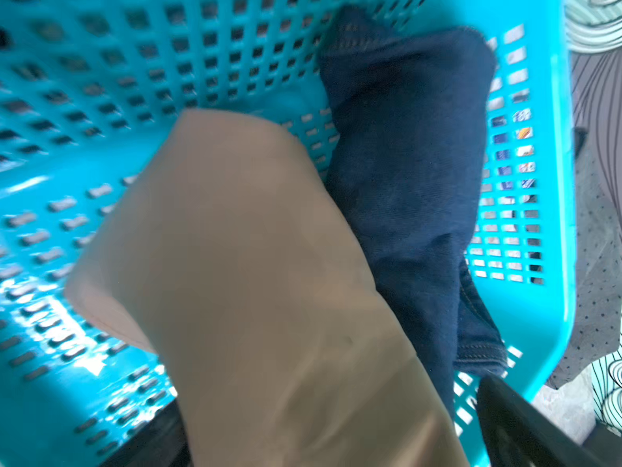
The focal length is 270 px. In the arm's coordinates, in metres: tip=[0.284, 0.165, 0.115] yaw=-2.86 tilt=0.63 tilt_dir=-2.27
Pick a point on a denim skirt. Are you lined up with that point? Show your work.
Denim skirt: at (407, 157)
Spot straight below the gripper: (271, 292)
Offset right in the picture ≈ 0.048 m
Offset up in the picture ≈ 0.079 m
Picture right, in the arm's axes = (cos(yaw), sin(yaw)) = (cos(-2.86), sin(-2.86)) = (-0.961, -0.278)
Picture up, in the arm's axes = (-sin(yaw), cos(yaw)) = (0.278, -0.961)
Move = offset right × picture right + offset up × picture up = 0.048 × (-0.961, -0.278) + 0.079 × (0.278, -0.961) = (-0.024, -0.089) m
New position = tip + move = (0.284, 0.165) + (-0.024, -0.089) = (0.260, 0.076) m
Distance to move = √((-0.024)² + (-0.089)²) = 0.092 m
Lined up (within 0.02 m)? 0.092 ≥ 0.02, so no
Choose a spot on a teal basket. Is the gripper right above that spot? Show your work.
Teal basket: at (555, 199)
Spot straight below the gripper: (271, 292)
Offset right in the picture ≈ 0.154 m
Offset up in the picture ≈ 0.060 m
Picture right, in the arm's axes = (cos(yaw), sin(yaw)) = (cos(-2.86), sin(-2.86)) = (-0.961, -0.278)
Picture up, in the arm's axes = (-sin(yaw), cos(yaw)) = (0.278, -0.961)
Move = offset right × picture right + offset up × picture up = 0.154 × (-0.961, -0.278) + 0.060 × (0.278, -0.961) = (-0.131, -0.100) m
New position = tip + move = (0.284, 0.165) + (-0.131, -0.100) = (0.153, 0.065) m
Distance to move = √((-0.131)² + (-0.100)²) = 0.165 m
Lined up (within 0.02 m)? 0.165 ≥ 0.02, so no
